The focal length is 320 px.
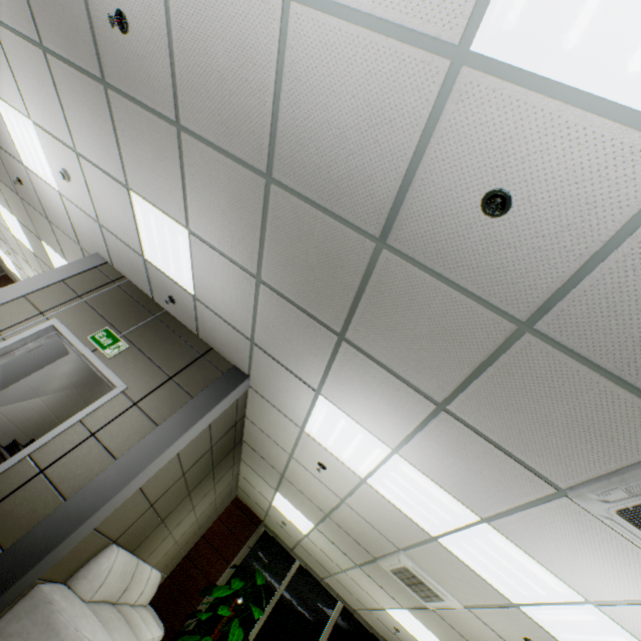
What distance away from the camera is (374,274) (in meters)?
2.30

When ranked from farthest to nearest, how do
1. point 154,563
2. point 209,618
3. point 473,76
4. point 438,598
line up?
point 209,618
point 154,563
point 438,598
point 473,76

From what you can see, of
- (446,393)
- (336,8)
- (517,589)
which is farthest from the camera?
(517,589)

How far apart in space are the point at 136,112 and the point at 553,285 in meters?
3.55

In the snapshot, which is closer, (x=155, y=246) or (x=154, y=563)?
(x=155, y=246)

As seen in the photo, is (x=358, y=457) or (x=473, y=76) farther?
(x=358, y=457)

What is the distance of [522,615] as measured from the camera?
3.53 metres

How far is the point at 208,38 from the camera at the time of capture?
209 centimetres

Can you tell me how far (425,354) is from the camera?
241cm

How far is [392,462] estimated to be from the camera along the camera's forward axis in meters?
3.45

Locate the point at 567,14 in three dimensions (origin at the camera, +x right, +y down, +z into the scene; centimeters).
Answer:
(91, -113, 118)

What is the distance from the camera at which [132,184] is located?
140 inches

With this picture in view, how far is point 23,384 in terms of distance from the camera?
5.32 metres

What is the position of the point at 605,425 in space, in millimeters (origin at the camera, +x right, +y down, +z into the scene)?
(1688, 620, 1898)

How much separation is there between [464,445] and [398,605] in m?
5.16

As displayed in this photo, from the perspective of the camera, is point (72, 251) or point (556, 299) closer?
point (556, 299)

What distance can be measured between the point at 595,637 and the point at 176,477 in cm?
480

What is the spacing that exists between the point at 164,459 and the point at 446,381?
319cm

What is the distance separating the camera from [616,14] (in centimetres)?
112

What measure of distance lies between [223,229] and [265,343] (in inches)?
52.0

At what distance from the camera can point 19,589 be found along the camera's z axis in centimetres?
275

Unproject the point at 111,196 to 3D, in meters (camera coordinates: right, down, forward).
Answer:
(-2.61, -1.54, 4.00)

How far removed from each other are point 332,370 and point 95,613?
377 cm
